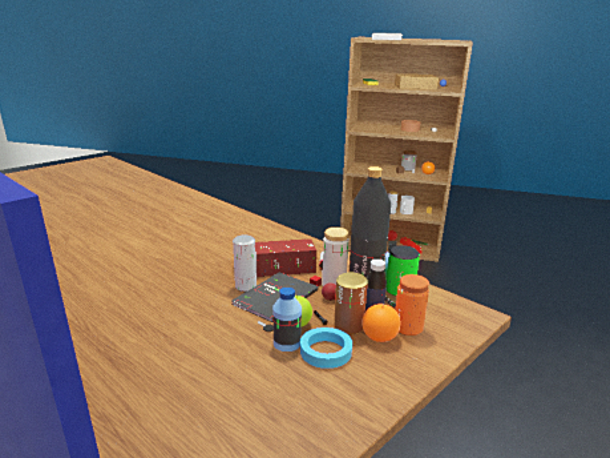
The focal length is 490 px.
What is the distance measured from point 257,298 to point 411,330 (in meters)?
0.368

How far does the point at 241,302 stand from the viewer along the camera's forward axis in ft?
3.770

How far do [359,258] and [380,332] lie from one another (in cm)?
22.2

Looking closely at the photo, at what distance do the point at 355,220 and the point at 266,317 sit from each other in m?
0.303

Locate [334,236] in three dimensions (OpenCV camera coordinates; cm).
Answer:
(6.9, 1.9, 116.7)

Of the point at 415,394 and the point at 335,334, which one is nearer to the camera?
the point at 415,394

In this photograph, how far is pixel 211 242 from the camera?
1481 mm

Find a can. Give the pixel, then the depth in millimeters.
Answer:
[245,262], 1181 millimeters

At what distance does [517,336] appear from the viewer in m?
2.341

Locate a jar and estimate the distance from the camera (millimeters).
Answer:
(335, 254), 1181 millimeters

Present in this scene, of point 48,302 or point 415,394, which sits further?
point 415,394

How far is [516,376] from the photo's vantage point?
6.779 ft

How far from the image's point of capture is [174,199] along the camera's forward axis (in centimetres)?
183.2

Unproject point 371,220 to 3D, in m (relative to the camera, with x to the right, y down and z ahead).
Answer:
(0.151, -0.018, 1.121)

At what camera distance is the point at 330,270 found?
3.941 feet

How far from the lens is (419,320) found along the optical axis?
1.036 meters

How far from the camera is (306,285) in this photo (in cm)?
123.1

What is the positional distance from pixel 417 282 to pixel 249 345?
376 mm
